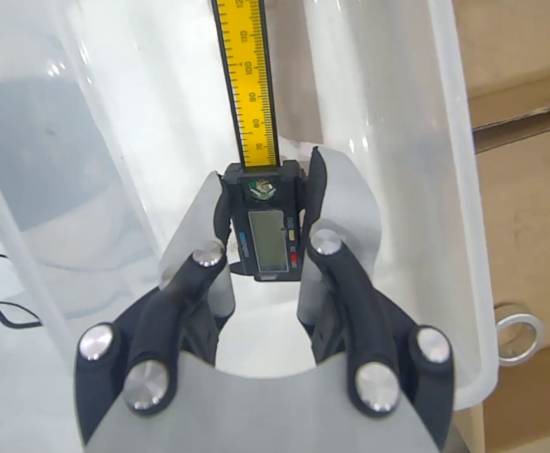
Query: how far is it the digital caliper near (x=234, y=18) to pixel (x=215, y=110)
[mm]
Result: 111 millimeters.
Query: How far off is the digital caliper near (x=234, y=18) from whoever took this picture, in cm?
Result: 8.4 centimeters.
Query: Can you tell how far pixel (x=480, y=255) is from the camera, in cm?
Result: 13.0 centimeters.
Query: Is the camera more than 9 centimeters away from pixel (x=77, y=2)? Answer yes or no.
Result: Yes.
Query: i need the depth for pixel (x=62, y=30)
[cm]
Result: 17.1 centimeters.
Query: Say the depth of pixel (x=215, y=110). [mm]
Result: 191 millimeters.
